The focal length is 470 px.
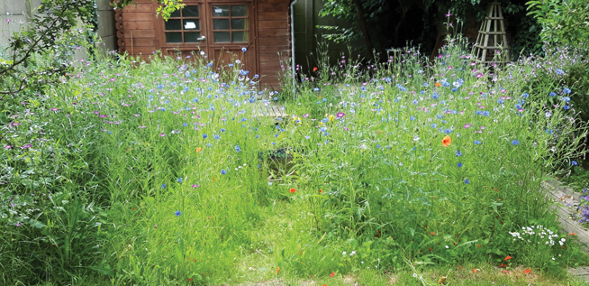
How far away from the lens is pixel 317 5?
11.3 meters

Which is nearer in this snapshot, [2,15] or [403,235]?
[403,235]

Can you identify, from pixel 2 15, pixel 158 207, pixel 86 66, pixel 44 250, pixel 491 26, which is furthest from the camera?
pixel 491 26

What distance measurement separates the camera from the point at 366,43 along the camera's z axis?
10073 millimetres

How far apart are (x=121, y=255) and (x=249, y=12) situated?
21.6ft

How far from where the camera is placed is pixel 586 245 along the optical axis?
343cm

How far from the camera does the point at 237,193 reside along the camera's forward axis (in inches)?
148

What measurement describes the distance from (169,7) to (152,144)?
3.65 ft

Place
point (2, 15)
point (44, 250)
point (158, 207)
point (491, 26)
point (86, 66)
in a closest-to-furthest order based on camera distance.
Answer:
point (44, 250)
point (158, 207)
point (2, 15)
point (86, 66)
point (491, 26)

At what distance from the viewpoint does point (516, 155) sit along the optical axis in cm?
333

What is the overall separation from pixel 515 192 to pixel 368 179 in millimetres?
1032

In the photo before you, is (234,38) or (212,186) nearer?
(212,186)

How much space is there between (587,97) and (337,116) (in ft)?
8.81

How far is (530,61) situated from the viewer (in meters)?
5.42

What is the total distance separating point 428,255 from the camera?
119 inches

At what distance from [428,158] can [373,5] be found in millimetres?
7091

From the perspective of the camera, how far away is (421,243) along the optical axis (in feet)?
10.1

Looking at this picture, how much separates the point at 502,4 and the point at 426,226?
5709mm

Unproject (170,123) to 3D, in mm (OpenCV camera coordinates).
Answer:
(-1131, -181, 4306)

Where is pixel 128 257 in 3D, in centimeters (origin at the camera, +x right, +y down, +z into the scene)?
(-102, 70, 290)

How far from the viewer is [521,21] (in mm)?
7466

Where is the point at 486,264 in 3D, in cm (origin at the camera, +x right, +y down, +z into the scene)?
(123, 78, 304)
